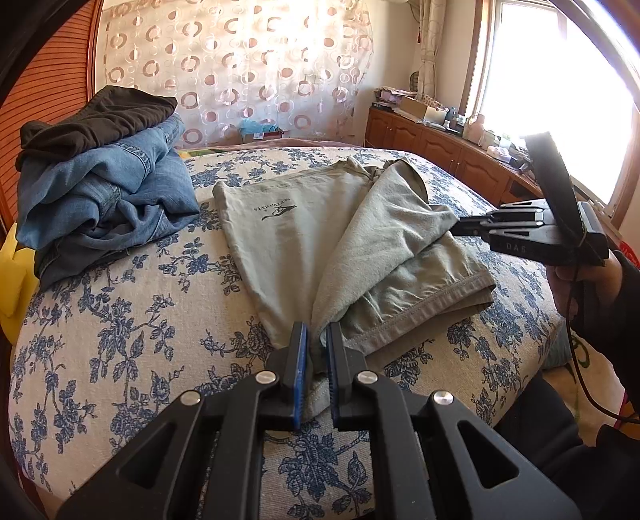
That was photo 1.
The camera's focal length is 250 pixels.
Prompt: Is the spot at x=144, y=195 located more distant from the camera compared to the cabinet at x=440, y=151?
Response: No.

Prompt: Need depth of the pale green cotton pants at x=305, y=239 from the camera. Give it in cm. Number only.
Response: 20.6

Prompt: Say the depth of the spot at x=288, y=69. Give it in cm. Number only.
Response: 149.9

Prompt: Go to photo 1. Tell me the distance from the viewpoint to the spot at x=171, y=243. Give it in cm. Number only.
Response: 19.5

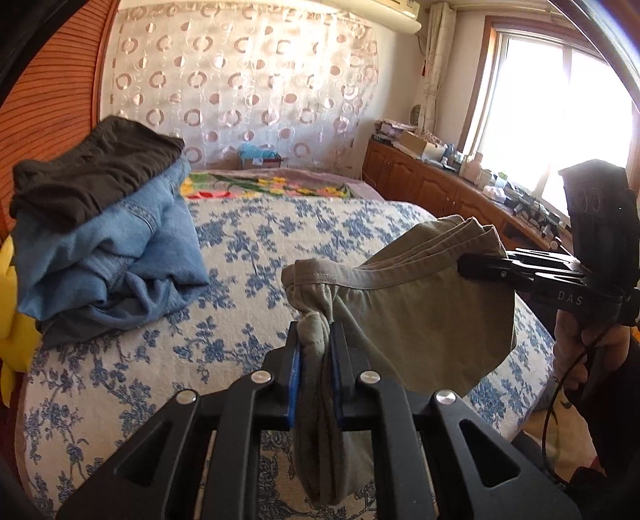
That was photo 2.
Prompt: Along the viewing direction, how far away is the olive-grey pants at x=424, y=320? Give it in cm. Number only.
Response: 15.5

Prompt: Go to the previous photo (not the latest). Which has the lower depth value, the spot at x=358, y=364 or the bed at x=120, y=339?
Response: spot at x=358, y=364

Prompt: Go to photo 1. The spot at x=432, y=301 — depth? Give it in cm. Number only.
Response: 14.8

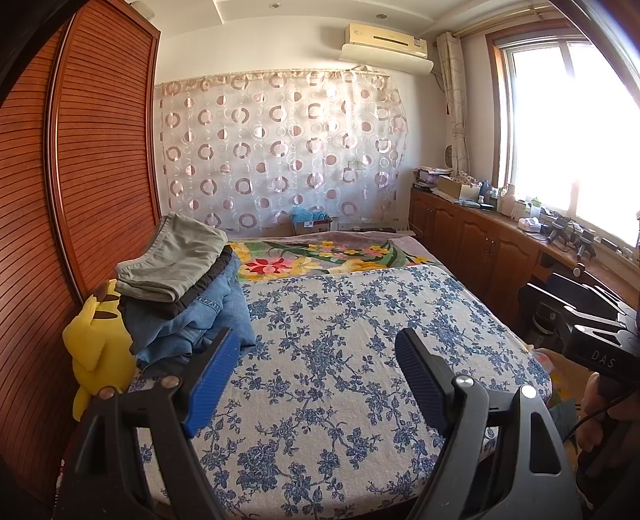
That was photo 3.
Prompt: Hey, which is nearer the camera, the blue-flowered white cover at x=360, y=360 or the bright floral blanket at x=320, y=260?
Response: blue-flowered white cover

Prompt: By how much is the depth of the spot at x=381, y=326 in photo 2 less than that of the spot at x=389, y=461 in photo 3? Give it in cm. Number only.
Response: 5.9

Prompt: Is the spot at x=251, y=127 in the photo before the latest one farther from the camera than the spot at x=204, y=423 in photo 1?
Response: Yes.

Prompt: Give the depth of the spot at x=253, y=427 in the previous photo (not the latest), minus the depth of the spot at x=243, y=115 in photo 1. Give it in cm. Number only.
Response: -160.2

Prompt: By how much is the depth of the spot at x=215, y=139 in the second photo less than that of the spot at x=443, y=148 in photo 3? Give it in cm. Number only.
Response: 45.1

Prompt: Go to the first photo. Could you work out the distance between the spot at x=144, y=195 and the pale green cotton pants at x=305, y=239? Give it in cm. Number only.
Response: 15.6

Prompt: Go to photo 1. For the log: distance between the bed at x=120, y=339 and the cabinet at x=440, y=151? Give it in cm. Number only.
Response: 178.2

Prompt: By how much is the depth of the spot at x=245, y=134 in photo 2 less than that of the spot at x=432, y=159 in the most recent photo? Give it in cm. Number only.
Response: 41.7

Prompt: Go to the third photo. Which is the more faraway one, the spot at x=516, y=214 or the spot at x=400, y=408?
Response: spot at x=516, y=214

